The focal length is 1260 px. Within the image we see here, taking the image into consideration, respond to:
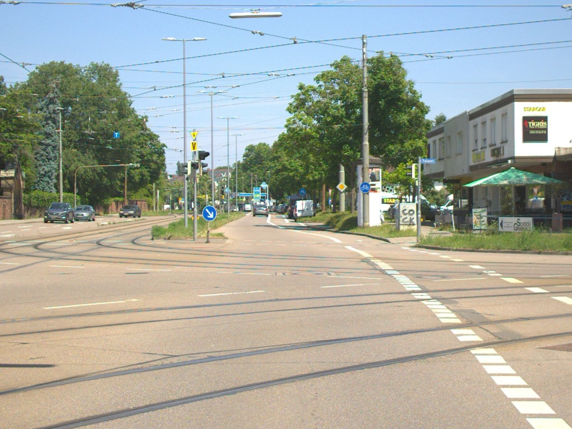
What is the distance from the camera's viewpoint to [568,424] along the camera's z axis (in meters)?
8.78

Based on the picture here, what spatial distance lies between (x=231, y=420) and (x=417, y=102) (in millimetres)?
68157

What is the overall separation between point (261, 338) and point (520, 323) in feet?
12.3

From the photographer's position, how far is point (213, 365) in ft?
39.6

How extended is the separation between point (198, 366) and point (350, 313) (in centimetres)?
565

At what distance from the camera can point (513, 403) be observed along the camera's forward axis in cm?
956

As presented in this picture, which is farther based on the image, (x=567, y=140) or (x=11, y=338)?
(x=567, y=140)

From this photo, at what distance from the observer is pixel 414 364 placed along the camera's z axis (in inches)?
474

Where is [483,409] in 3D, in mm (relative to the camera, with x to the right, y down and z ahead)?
(1480, 1452, 9421)

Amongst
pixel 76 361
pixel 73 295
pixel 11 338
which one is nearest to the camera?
pixel 76 361

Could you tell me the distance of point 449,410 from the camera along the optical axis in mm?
9363

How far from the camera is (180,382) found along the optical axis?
1070 cm

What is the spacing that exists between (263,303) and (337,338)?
5081 millimetres

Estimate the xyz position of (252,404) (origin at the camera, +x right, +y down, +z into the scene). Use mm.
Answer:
(-258, 1438, 9594)

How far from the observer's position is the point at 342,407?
9.45 m

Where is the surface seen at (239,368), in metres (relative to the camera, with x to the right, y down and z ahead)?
(-0.43, 1.42, 11.67)

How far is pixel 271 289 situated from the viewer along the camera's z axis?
21.8 m

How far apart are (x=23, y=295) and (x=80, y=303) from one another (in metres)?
2.18

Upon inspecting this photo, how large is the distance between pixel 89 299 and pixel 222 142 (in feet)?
103

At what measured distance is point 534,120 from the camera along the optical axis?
6175 centimetres

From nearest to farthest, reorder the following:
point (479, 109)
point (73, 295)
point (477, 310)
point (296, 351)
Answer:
point (296, 351), point (477, 310), point (73, 295), point (479, 109)

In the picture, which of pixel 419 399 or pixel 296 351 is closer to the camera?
pixel 419 399

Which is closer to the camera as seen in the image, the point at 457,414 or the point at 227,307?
the point at 457,414
